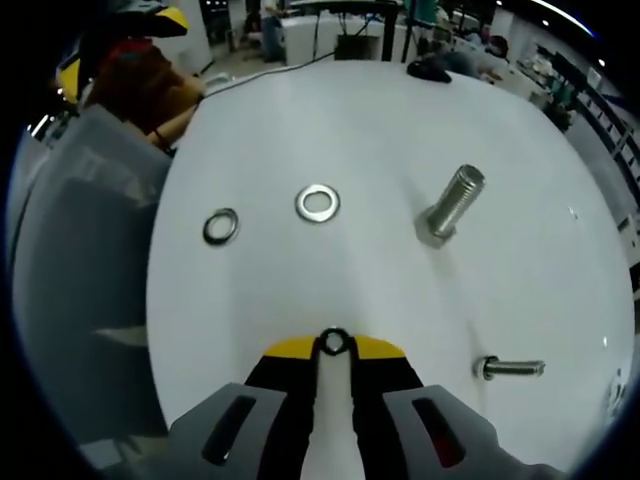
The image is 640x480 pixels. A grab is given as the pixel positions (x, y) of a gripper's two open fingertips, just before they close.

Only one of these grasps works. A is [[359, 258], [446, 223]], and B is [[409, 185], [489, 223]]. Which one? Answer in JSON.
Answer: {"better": "B", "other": "finger_hits_object"}

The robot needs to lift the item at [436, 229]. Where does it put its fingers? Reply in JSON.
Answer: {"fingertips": [[447, 183], [463, 231]]}

